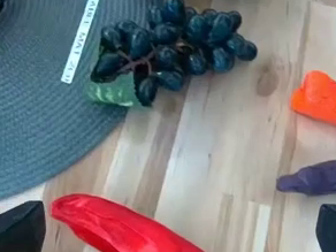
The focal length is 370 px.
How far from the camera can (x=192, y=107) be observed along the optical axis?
1.042ft

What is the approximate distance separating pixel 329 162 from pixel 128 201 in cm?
15.7

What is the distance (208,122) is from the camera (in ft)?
1.030

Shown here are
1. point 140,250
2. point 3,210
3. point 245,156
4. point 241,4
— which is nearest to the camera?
point 140,250

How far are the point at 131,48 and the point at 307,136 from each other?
6.40 inches

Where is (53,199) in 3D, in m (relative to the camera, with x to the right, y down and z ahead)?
(-0.088, 0.056, 0.279)

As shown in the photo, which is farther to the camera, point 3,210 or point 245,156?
point 245,156

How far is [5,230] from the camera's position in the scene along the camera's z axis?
0.261 feet

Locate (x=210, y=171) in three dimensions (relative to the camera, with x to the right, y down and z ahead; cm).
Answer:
(3.4, 3.7, 29.9)

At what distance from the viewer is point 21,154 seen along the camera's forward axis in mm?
289

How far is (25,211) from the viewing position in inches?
3.63

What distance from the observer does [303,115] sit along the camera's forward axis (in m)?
0.324

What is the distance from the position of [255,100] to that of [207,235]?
0.402 ft

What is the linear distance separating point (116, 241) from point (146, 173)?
0.208 feet

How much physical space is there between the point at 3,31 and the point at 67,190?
154 millimetres

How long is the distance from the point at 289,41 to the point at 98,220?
0.233 m

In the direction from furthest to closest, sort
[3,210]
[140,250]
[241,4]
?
[241,4] → [3,210] → [140,250]

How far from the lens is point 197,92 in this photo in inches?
12.71

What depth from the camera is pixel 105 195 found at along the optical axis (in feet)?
0.931

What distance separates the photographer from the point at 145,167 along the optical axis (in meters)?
0.295

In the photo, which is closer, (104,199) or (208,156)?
(104,199)

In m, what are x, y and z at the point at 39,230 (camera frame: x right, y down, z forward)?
(-0.035, 0.029, 0.099)

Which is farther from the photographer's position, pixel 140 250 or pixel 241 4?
pixel 241 4
